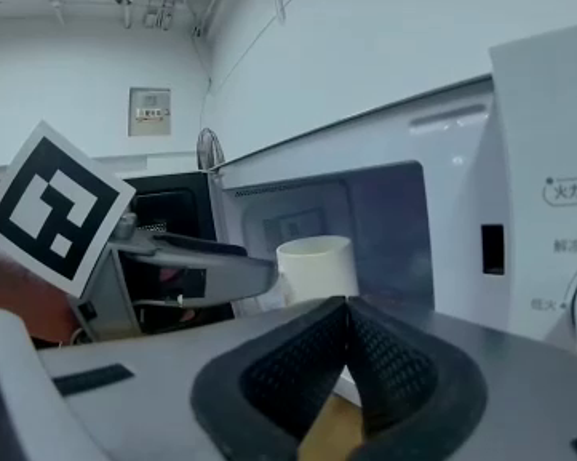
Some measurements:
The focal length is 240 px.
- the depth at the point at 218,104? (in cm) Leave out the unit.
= 232
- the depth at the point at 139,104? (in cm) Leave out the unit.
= 234
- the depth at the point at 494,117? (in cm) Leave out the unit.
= 7
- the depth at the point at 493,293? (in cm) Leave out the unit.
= 9
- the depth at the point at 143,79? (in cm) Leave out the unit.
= 228
